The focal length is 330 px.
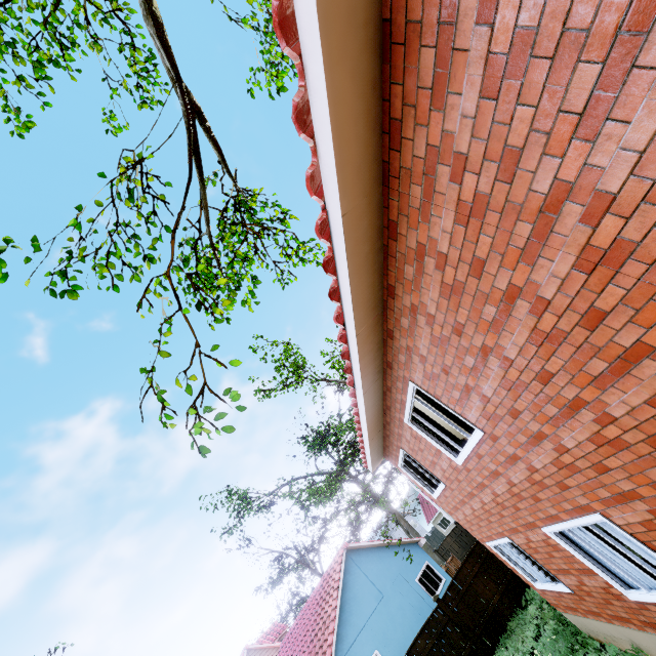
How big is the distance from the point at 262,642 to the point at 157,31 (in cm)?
4110

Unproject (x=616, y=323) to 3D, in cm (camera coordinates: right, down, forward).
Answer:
(223, -4, 254)

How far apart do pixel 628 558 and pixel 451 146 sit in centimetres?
773

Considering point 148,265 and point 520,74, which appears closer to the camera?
point 520,74

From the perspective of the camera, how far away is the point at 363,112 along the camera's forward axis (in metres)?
2.63

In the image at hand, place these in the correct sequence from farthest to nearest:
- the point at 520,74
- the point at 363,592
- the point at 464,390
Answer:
the point at 363,592 > the point at 464,390 > the point at 520,74

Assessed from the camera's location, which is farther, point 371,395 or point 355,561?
point 355,561

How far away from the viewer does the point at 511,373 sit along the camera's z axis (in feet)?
12.4

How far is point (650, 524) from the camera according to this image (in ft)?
12.4

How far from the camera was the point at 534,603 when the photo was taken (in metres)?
11.7

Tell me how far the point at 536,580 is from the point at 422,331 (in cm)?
855

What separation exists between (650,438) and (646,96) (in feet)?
9.46

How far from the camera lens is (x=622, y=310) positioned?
244cm

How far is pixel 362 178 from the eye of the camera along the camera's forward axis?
9.97 ft

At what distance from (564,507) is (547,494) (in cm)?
26

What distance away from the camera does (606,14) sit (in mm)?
1593

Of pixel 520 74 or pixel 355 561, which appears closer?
pixel 520 74

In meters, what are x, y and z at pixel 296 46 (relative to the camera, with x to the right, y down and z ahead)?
(-0.22, -2.01, 2.35)

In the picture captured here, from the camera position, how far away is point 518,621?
11.4 meters

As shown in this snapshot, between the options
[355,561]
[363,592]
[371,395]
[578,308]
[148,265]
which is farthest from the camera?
[355,561]

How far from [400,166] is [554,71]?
51.8 inches

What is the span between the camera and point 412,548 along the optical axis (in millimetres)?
21641

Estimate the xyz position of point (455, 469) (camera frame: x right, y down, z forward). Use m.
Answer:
(2.77, 3.09, 7.13)
